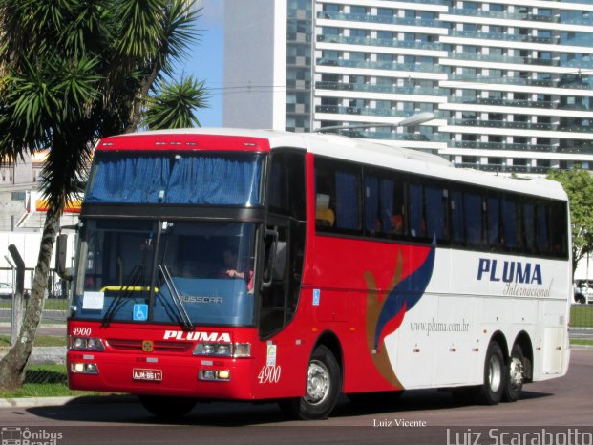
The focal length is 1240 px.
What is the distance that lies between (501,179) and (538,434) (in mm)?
7882

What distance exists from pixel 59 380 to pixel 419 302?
6667mm

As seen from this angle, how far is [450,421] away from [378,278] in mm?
2234

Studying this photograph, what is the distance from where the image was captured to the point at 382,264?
693 inches

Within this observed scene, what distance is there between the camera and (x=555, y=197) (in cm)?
2393

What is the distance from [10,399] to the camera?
1734cm

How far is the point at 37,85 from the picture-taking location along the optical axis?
1777 cm

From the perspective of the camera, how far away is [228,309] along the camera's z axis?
14.6m

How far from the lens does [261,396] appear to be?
48.2ft

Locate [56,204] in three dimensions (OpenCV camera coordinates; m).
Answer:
(-3.61, -0.27, 18.76)

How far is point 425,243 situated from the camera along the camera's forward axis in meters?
18.9

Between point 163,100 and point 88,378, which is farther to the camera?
point 163,100

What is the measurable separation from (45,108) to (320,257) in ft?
15.5

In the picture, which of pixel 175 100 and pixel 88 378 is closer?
pixel 88 378

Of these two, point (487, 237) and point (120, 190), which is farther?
point (487, 237)

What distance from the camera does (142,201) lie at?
15.2m

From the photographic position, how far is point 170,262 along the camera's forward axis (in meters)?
14.8

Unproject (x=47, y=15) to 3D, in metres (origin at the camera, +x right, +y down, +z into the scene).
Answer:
(-3.62, -3.00, 18.05)

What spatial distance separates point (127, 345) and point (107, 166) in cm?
235

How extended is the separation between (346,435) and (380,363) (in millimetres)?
3496

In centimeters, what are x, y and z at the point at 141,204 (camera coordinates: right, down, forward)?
(-189, -22, 1521)
